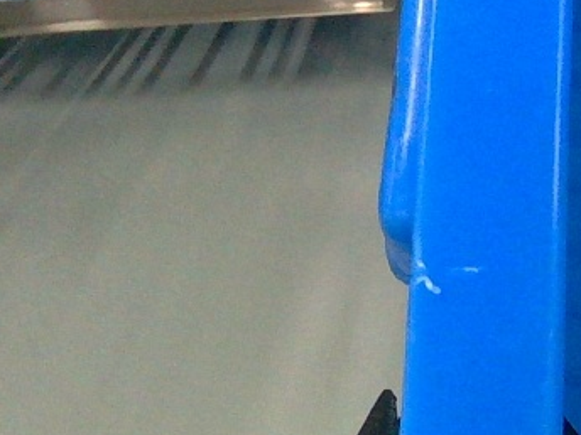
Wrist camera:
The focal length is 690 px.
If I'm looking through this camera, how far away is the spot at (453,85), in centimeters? 7 centimeters
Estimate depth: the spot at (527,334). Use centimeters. 6 centimeters
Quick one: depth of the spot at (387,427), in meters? 0.08 meters
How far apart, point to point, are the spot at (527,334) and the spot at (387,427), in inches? 1 inch
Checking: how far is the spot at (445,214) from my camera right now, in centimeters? 7 centimeters
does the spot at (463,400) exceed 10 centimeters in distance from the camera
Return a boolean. False
